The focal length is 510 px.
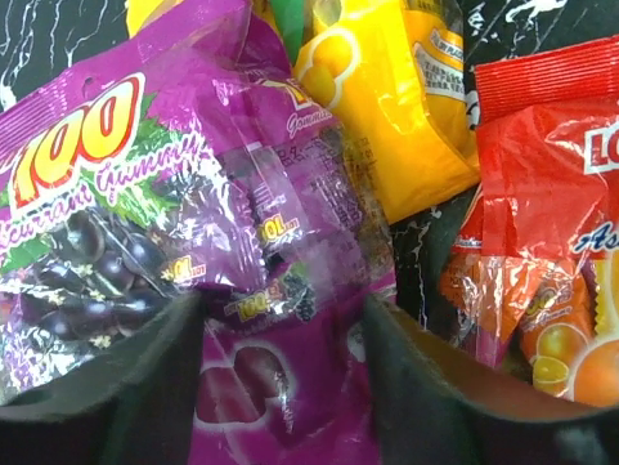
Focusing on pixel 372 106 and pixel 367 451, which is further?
pixel 372 106

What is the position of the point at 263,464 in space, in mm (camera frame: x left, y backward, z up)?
(13, -135, -63)

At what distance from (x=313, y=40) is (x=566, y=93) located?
0.288 feet

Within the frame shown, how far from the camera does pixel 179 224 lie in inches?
5.05

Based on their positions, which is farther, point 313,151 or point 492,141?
point 492,141

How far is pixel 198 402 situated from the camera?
0.135 metres

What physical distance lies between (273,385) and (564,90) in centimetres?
13.7

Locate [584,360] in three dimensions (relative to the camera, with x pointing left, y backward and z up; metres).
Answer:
(-0.081, -0.150, -0.038)

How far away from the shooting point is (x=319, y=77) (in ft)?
0.558

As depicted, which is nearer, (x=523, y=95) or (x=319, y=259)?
(x=319, y=259)

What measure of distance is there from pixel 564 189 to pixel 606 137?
1.9 centimetres

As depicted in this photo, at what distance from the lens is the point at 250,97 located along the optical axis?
130mm

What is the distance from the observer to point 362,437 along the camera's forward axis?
139 mm

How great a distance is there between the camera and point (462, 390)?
0.078 meters

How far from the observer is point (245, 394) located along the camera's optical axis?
0.434 feet

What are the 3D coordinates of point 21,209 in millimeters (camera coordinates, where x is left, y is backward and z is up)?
(85, -144, 7)

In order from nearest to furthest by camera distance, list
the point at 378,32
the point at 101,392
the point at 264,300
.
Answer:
the point at 101,392
the point at 264,300
the point at 378,32

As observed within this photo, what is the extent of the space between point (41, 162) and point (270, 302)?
0.080 m

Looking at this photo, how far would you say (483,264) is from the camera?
0.169 metres

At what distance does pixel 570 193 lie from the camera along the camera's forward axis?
15.8cm

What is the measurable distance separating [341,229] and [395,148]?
0.150 ft

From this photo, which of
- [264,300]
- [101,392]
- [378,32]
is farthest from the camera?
[378,32]

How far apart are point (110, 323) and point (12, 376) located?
4.1 cm
